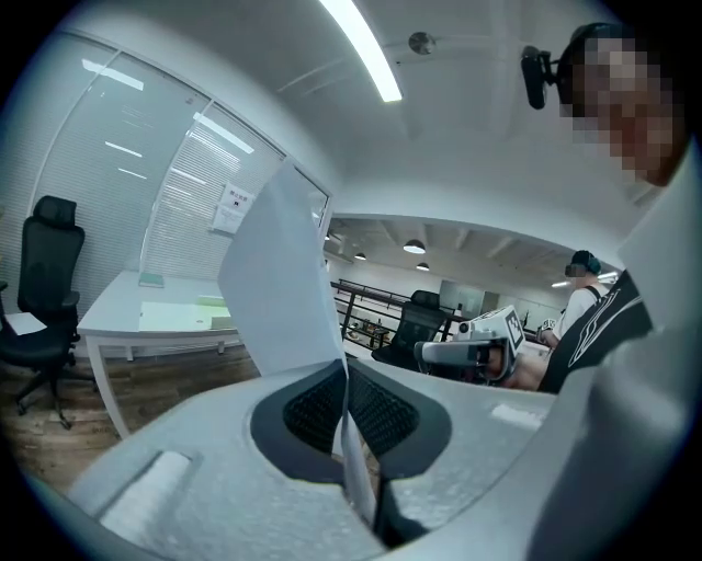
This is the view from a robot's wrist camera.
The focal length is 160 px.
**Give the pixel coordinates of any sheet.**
(279, 286)

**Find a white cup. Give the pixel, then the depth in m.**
Not found

